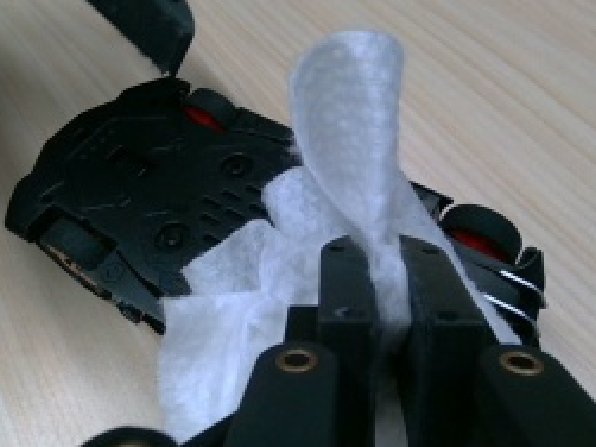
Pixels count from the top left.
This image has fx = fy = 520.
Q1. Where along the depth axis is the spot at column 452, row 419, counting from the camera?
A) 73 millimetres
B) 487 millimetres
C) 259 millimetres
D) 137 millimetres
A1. A) 73 millimetres

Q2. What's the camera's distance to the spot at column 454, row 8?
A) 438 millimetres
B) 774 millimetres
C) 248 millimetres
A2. C) 248 millimetres

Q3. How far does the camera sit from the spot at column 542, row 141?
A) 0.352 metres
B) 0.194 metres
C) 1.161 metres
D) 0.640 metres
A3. B) 0.194 metres

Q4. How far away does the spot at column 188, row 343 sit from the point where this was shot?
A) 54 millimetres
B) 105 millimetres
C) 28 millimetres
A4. B) 105 millimetres

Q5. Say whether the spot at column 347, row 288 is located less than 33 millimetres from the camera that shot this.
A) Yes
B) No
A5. B) No

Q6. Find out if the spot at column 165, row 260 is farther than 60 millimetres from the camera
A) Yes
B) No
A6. A) Yes

